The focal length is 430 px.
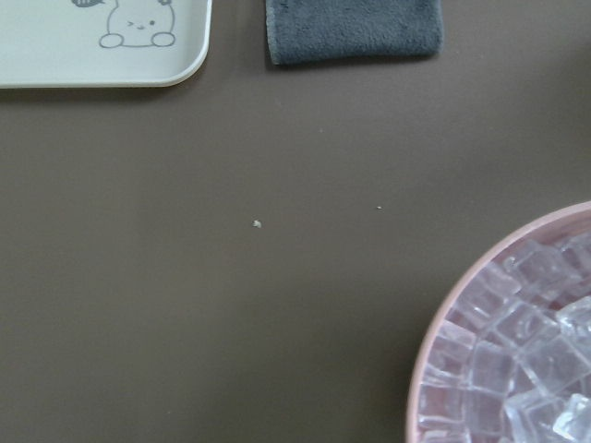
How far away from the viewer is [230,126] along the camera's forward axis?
310 millimetres

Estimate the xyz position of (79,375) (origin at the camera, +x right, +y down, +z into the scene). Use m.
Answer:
(-0.149, 0.107, 0.293)

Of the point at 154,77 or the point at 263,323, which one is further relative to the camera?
the point at 154,77

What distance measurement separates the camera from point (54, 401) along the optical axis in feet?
0.956

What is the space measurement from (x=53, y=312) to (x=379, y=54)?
296mm

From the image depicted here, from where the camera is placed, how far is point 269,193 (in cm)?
30.0

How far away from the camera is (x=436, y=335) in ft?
0.670

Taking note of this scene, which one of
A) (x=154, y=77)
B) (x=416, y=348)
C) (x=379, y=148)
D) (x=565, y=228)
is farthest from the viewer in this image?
(x=154, y=77)

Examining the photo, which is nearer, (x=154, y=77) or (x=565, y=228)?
(x=565, y=228)

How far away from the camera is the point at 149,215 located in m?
0.306

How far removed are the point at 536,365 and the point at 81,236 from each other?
0.971 ft

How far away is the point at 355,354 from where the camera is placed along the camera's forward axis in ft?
0.910

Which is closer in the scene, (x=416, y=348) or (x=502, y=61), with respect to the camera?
(x=416, y=348)

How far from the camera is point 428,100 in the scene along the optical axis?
29.9cm

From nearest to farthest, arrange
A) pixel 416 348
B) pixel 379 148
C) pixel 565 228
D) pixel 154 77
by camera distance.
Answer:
pixel 565 228 < pixel 416 348 < pixel 379 148 < pixel 154 77

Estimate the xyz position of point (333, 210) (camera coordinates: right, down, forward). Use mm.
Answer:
(26, -6, 294)

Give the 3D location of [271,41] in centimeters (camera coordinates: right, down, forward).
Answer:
(-1.7, -12.5, 29.9)

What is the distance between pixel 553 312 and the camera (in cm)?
20.9

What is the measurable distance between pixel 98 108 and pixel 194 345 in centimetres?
19.1

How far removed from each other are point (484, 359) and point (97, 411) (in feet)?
0.811

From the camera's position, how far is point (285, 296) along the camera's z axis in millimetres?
288

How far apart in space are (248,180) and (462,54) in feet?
0.575

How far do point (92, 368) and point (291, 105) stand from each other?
0.754 ft
